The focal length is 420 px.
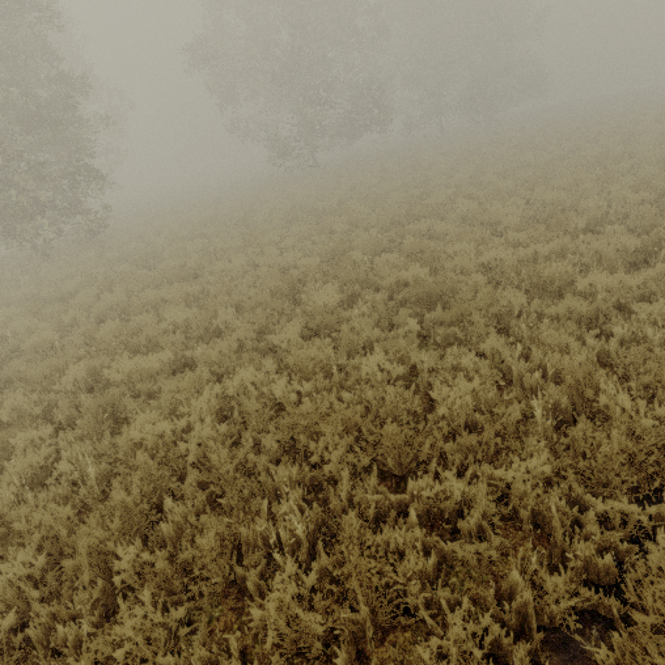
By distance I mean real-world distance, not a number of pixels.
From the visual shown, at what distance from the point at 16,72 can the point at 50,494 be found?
19.0 m

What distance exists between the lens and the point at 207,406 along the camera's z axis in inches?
208

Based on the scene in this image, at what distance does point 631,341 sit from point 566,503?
9.55 feet

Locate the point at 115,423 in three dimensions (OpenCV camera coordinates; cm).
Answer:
(-324, 134, 638)

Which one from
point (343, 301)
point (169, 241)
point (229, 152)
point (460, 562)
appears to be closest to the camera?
point (460, 562)

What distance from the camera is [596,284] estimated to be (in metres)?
6.29

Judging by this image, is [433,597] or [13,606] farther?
[13,606]

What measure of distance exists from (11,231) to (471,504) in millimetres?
19231

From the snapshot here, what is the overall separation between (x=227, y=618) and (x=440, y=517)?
197 cm

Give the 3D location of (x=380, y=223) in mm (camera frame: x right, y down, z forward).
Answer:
(1428, -3310, 12352)

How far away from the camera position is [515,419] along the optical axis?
14.8ft

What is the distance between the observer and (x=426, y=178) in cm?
1795

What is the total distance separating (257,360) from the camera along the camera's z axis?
6.62 metres

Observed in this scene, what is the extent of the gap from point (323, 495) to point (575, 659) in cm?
232

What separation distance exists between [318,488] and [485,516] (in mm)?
1659

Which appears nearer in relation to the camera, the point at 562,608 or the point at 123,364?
the point at 562,608

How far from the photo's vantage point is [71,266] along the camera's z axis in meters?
14.5

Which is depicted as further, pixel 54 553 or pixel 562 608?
pixel 54 553

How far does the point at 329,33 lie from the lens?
1175 inches

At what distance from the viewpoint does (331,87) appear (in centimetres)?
2768

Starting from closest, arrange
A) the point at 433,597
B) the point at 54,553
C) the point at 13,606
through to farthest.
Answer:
the point at 433,597 → the point at 13,606 → the point at 54,553

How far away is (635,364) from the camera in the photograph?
458cm

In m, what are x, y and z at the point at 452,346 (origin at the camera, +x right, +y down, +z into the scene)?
(1.82, 0.19, 6.39)
